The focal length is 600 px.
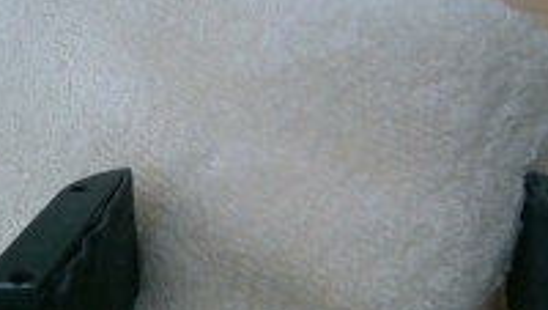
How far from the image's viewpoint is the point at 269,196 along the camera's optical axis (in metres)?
0.090

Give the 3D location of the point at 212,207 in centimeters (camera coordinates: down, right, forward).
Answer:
(0.8, -1.0, 9.2)

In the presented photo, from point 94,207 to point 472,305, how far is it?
0.054 meters

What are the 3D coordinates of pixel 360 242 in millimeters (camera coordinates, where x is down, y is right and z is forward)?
(12, 12, 84)

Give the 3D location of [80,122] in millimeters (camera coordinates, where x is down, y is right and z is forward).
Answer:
(-6, -35, 109)

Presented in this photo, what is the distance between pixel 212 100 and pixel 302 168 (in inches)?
0.80

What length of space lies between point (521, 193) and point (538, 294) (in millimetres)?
15

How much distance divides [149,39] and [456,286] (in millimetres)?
77

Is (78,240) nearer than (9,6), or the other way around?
(78,240)

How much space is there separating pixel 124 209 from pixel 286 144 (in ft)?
0.087

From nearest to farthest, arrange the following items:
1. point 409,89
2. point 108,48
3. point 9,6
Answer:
point 409,89, point 108,48, point 9,6

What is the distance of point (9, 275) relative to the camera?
0.215 ft

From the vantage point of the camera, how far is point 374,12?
9.3 cm

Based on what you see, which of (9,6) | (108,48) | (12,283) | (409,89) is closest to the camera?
(12,283)

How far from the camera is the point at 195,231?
92 mm

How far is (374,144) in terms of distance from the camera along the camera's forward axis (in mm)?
88

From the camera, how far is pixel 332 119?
9.1cm

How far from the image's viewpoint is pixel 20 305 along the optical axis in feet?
0.207

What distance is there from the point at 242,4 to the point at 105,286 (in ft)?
0.204

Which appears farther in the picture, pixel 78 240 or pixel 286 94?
pixel 286 94

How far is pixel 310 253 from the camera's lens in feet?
0.277

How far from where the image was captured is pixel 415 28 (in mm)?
90
